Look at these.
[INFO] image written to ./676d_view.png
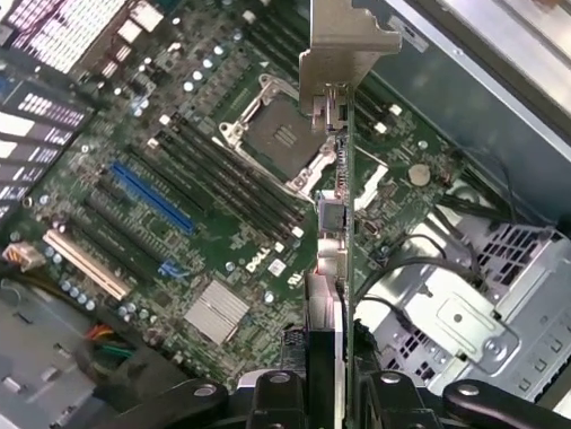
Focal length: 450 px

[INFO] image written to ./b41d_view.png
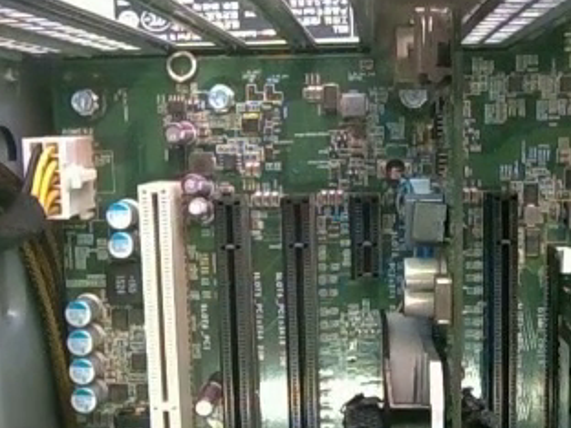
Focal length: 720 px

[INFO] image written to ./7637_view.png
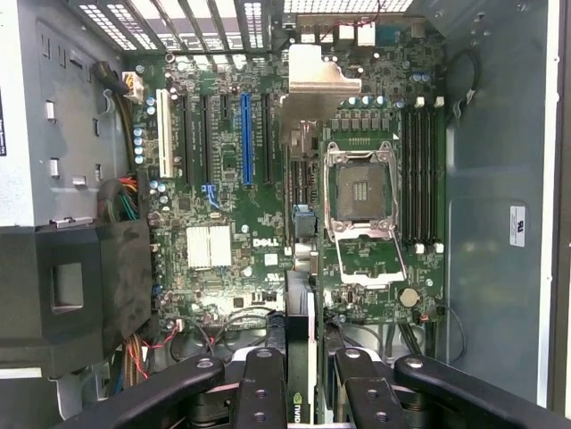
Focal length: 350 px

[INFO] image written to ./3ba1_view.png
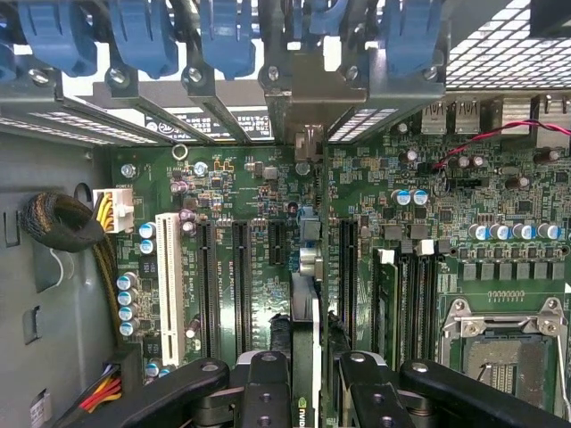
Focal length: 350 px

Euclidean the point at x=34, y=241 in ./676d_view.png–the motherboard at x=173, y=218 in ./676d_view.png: 13 centimeters
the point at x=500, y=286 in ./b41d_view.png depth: 21 centimeters
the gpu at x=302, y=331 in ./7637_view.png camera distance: 13 centimeters
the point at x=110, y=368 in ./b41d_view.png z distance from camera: 23 centimeters
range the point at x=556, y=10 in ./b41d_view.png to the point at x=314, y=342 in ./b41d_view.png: 13 centimeters
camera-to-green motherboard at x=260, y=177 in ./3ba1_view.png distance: 20 centimeters
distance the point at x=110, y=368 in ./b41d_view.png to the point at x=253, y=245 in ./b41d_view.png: 6 centimeters
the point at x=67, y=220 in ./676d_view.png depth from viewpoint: 40 centimeters
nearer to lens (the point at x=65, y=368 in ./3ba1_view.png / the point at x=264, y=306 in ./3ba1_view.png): the point at x=65, y=368 in ./3ba1_view.png
